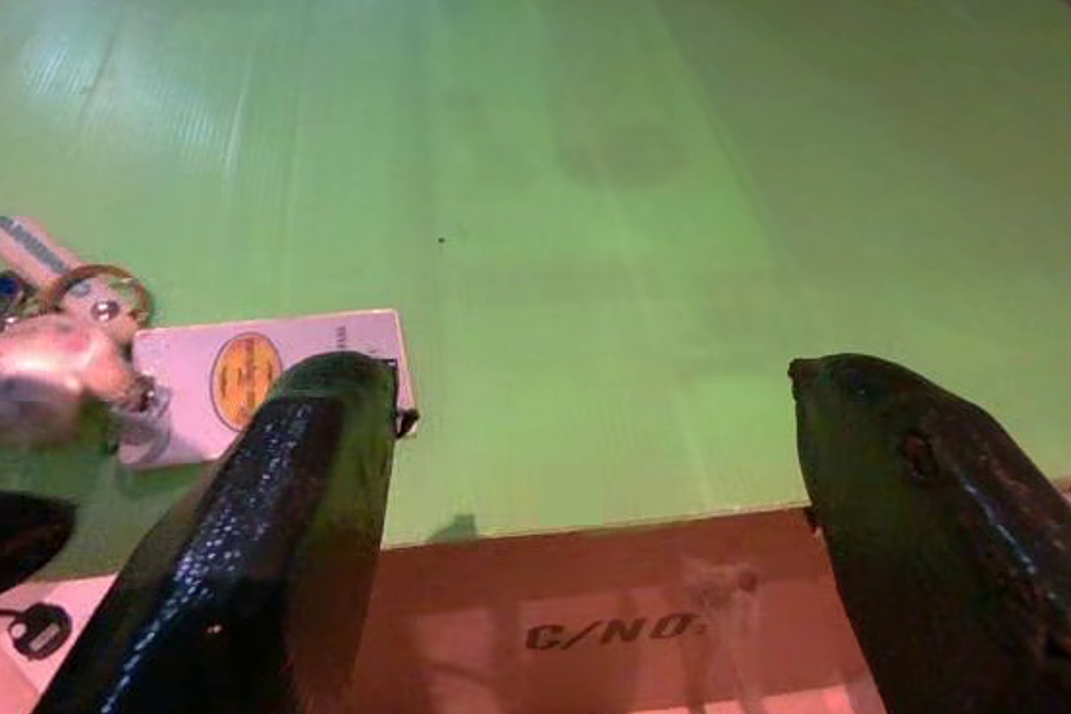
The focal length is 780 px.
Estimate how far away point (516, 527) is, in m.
0.21
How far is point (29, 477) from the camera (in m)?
0.20
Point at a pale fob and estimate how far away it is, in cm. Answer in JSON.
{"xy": [49, 361], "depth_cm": 20.3}
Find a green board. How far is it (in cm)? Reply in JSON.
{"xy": [645, 149], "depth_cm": 32.6}
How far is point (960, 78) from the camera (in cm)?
39.3
